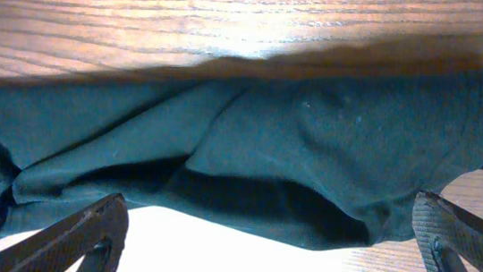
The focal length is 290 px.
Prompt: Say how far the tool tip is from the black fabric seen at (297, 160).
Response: 8.9cm.

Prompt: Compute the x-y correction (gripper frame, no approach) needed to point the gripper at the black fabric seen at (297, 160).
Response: Right 1.8cm / down 3.3cm.

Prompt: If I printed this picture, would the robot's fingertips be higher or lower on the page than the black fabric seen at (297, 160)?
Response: Lower.

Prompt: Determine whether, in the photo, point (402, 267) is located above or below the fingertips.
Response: Below.

